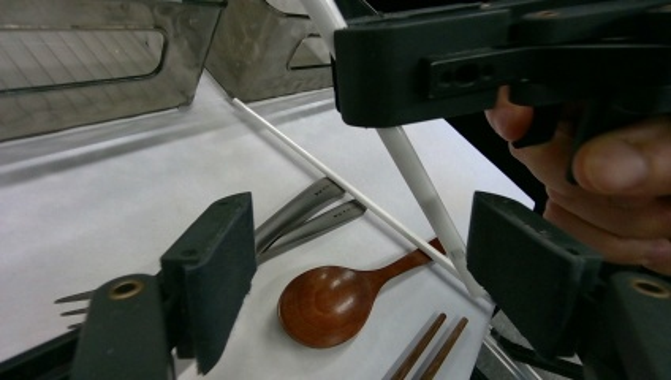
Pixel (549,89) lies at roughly 6.8 centimeters from the camera.
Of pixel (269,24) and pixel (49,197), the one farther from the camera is pixel (269,24).
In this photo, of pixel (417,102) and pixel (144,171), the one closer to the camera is pixel (417,102).
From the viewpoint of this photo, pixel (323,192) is 24.3 centimeters away.
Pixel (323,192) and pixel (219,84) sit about 11.7 centimeters from each other.
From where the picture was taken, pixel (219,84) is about 26.3 centimeters away.
